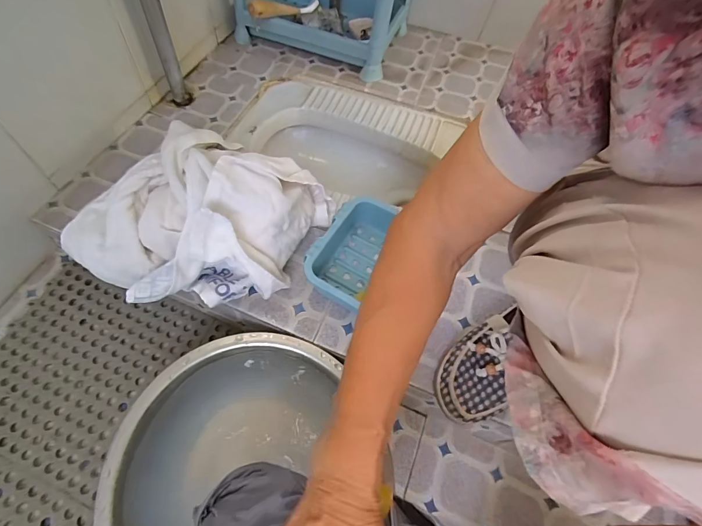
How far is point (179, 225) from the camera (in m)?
0.471
